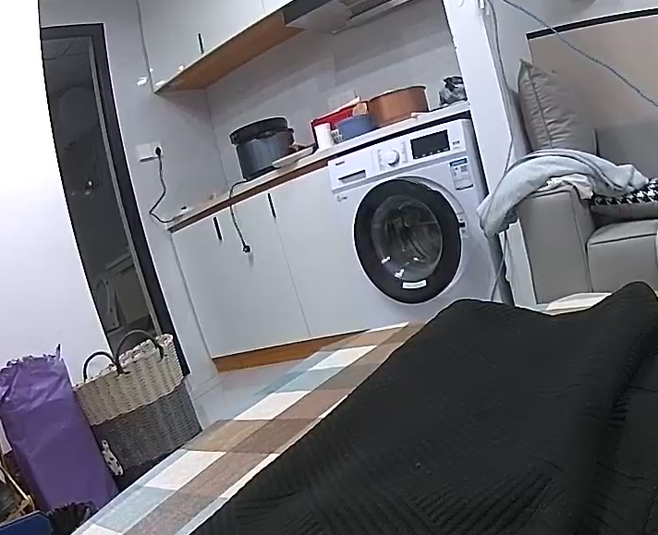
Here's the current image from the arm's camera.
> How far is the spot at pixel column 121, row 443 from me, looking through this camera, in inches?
68.8 inches.
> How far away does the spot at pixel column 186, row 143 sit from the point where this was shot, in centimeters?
370.3 centimeters.
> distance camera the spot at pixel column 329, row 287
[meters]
2.946 meters.
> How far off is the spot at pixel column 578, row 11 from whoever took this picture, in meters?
2.663 meters.
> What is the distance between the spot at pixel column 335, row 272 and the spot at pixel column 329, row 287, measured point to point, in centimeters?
10.0 centimeters.
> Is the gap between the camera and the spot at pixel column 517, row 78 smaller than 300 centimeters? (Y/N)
Y.
